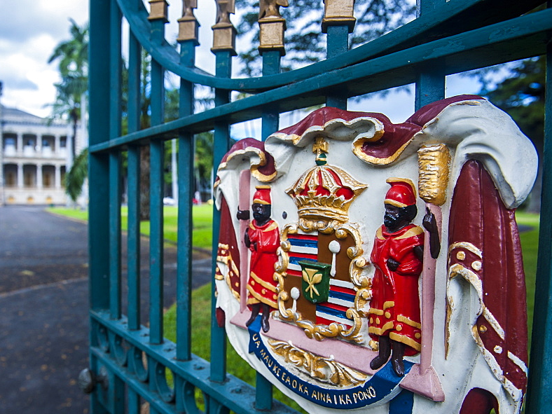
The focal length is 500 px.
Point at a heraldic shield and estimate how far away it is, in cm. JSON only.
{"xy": [380, 266], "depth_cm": 88.6}
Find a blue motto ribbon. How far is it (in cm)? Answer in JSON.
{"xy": [339, 396], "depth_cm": 97.1}
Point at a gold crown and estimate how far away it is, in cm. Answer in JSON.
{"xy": [325, 192], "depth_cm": 95.6}
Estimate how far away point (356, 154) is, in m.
0.905
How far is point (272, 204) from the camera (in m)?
1.097
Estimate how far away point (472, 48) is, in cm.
79.3
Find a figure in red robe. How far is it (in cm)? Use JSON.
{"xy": [398, 278], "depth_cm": 87.6}
